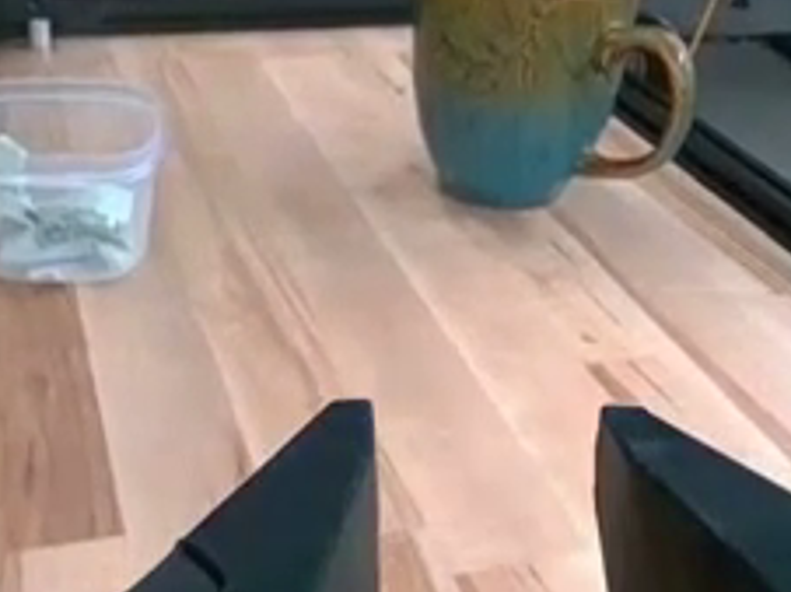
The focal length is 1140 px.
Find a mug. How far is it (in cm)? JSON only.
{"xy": [533, 36], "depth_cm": 48.0}
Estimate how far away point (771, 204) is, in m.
0.555
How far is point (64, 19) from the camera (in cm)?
70.6
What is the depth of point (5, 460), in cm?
35.7
